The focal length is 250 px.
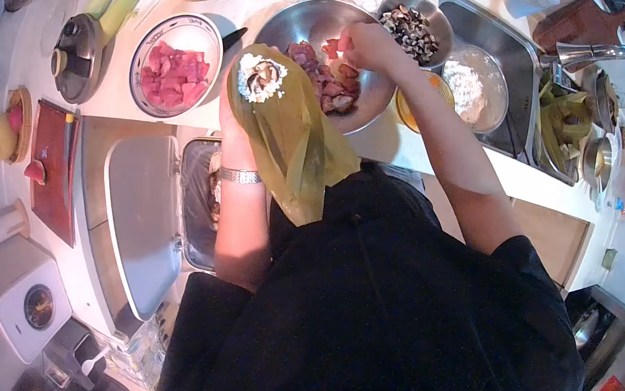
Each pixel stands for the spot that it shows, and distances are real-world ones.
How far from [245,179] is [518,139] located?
2.429 feet

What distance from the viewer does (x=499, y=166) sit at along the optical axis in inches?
21.22

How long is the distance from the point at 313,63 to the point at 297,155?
0.956 ft

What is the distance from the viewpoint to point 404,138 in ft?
1.614

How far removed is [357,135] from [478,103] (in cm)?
51.9

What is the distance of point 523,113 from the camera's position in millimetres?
539

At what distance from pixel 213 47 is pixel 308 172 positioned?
34.3cm

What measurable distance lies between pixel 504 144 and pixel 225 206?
733 mm

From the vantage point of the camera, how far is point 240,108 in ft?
0.893

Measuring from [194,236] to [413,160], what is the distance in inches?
23.18

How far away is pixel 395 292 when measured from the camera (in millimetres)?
294

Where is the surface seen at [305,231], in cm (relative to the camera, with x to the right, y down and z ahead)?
(-0.9, 4.4, 31.5)

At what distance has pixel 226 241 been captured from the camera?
1.053 ft

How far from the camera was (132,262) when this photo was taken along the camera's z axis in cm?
54.2

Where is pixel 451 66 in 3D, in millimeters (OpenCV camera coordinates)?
(456, -424, 665)

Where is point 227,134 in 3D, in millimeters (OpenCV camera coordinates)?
(-103, -74, 291)

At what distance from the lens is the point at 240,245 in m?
0.317

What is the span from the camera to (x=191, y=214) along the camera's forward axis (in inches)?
24.66
